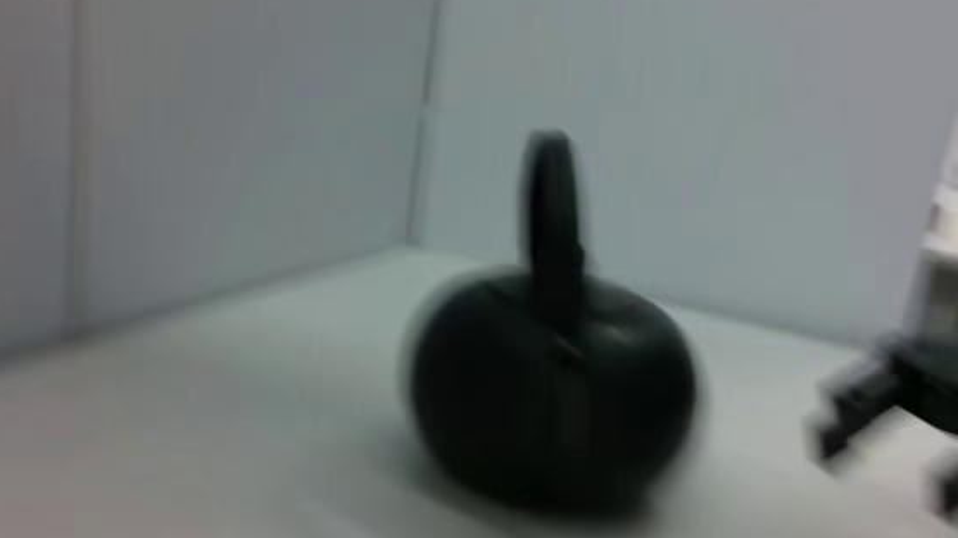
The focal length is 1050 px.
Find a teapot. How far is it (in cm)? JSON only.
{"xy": [551, 388], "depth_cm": 41.4}
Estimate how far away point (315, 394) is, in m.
0.56
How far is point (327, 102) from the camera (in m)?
0.76
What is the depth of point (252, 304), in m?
0.70
